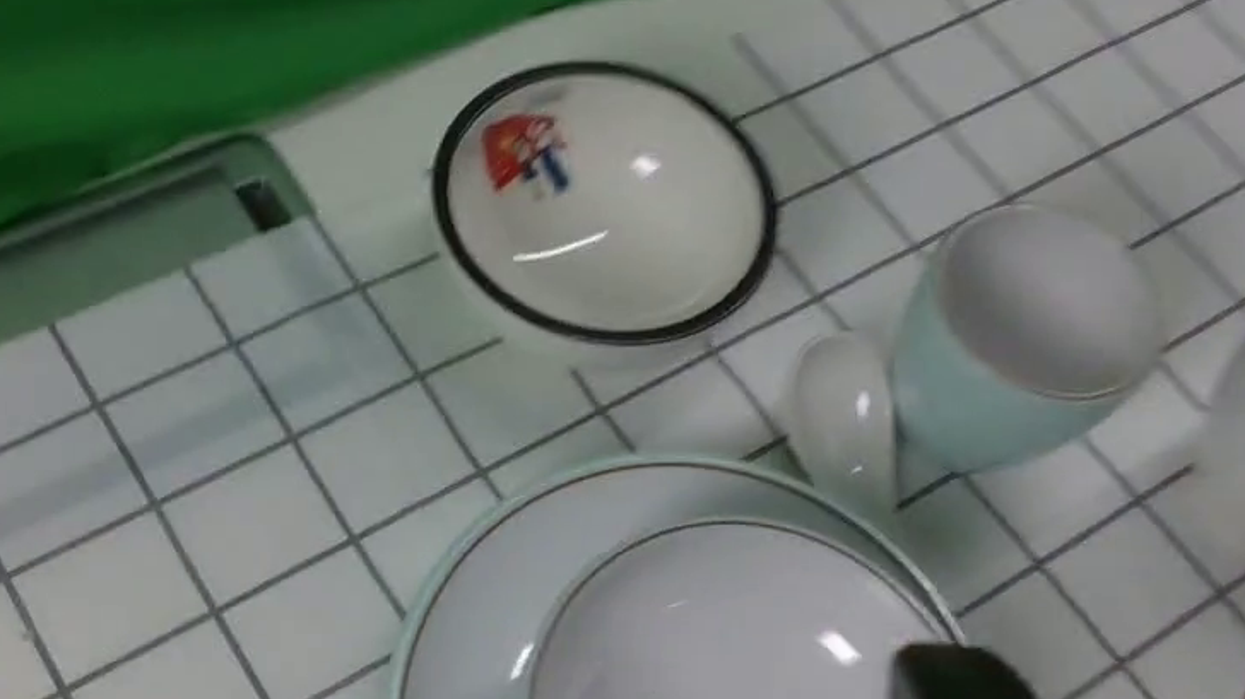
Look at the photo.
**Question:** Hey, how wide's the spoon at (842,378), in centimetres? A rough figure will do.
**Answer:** 4

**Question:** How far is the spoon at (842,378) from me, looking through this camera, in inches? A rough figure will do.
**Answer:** 20

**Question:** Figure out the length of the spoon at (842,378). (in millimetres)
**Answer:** 55

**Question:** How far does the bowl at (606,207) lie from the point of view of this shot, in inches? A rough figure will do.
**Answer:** 21

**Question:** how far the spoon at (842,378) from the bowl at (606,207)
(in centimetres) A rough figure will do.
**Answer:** 10

